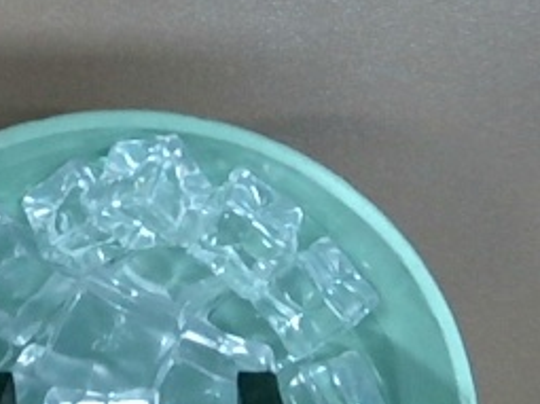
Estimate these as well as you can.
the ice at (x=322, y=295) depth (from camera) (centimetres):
17
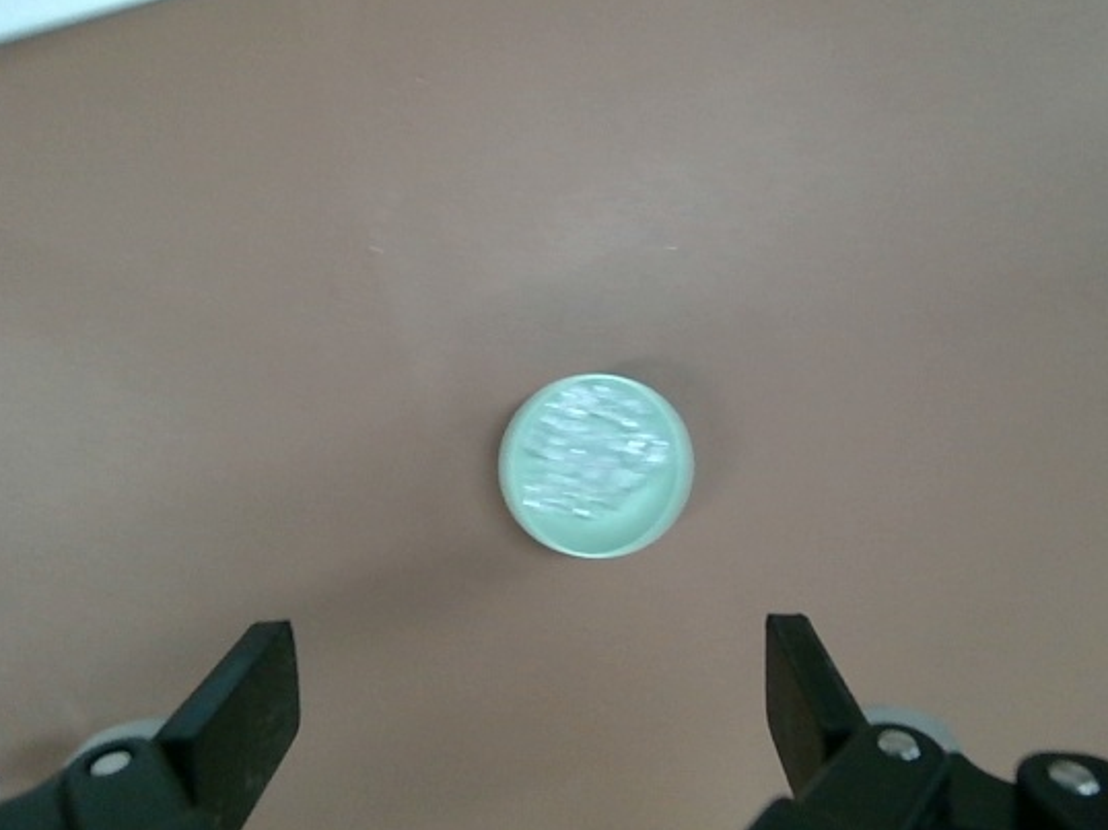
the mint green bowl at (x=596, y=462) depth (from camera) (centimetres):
60
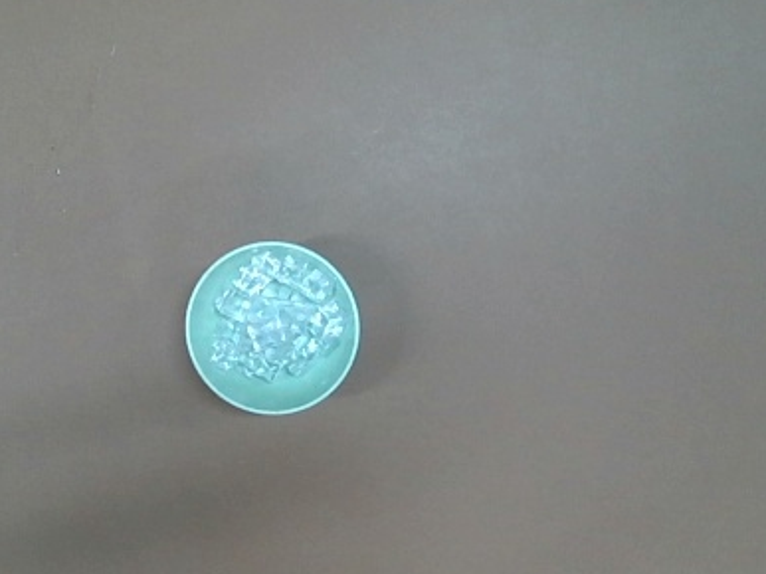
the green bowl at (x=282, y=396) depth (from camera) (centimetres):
61
